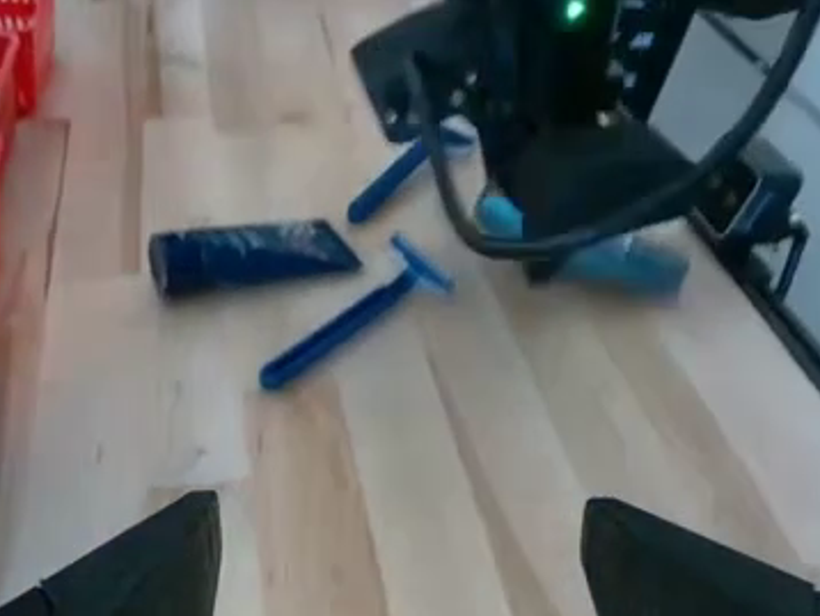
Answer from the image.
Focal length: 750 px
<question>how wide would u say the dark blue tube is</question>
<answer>3.1 cm</answer>
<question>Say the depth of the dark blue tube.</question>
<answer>36.2 cm</answer>
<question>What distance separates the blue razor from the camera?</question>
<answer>34.8 cm</answer>
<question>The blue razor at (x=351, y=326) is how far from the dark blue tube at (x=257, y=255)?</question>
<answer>5.9 cm</answer>
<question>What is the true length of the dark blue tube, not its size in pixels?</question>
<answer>9.9 cm</answer>
